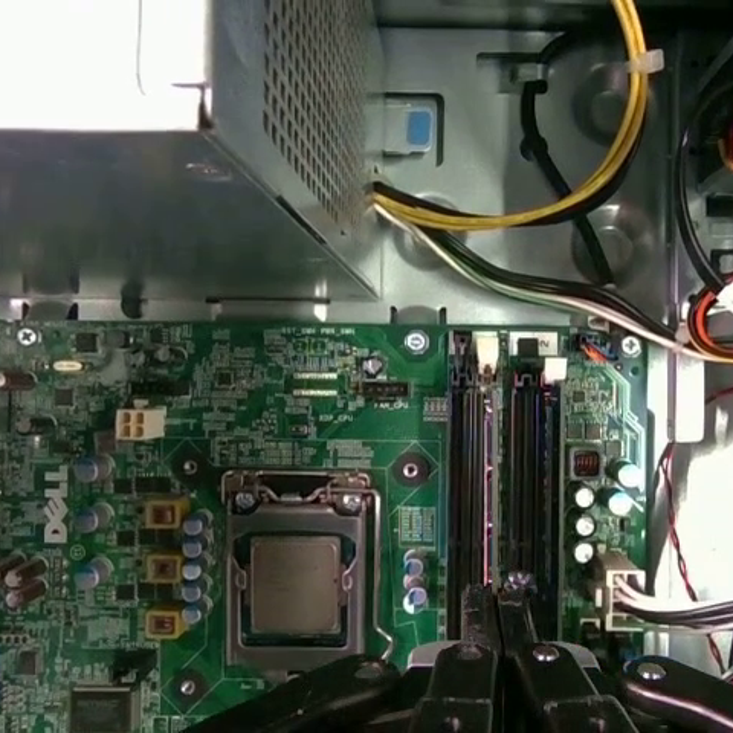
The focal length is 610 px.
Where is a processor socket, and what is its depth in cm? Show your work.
Pixel: (293, 588)
Edges: (295, 535), (295, 637)
Span in pixels = 637 - 535 = 102 px
True span ≈ 3.4 cm
Depth = focal length · true span / span in pixels = 610 · 3.4 / 102 = 20.3 cm
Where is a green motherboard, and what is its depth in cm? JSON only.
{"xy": [138, 397], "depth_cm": 20.5}
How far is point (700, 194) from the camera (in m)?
0.21
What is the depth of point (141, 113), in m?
0.07
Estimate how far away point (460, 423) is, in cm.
20.5
